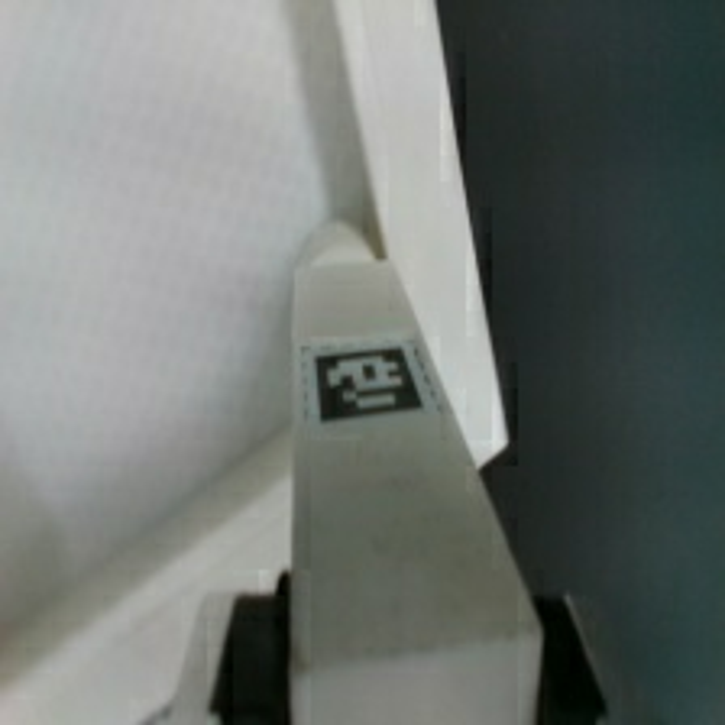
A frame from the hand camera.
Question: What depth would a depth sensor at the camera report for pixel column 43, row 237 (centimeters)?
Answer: 17.5 centimeters

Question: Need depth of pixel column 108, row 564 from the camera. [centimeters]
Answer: 19.0 centimeters

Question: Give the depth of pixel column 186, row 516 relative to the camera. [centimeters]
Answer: 18.5 centimeters

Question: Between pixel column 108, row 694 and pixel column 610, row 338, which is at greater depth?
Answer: pixel column 610, row 338

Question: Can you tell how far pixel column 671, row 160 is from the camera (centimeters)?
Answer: 20.2 centimeters

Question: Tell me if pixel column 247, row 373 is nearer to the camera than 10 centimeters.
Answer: no

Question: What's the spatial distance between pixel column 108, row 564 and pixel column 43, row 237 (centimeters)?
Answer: 7.0 centimeters

